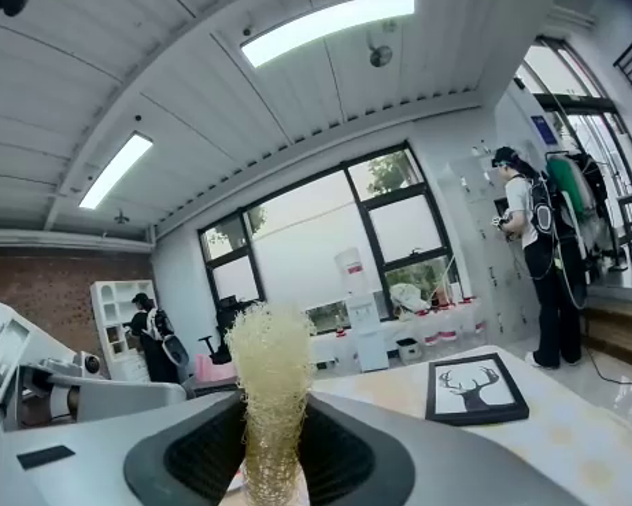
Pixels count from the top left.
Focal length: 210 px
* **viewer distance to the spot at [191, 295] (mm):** 2873
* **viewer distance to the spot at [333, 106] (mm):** 2217
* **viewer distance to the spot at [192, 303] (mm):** 2852
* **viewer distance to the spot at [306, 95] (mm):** 1952
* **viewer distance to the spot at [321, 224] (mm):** 2857
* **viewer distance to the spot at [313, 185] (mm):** 2934
